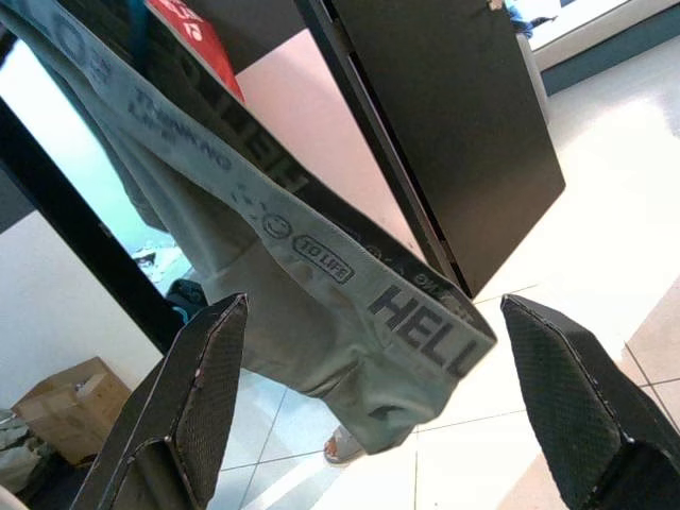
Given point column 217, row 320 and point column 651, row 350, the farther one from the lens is point column 651, row 350.
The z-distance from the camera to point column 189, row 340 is 8.8 centimeters.
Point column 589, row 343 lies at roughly 8.7 centimeters from the camera.
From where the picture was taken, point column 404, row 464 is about 102.1 centimeters away.
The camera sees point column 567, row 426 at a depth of 8.3 centimeters.
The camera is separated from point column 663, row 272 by 107.3 centimeters.
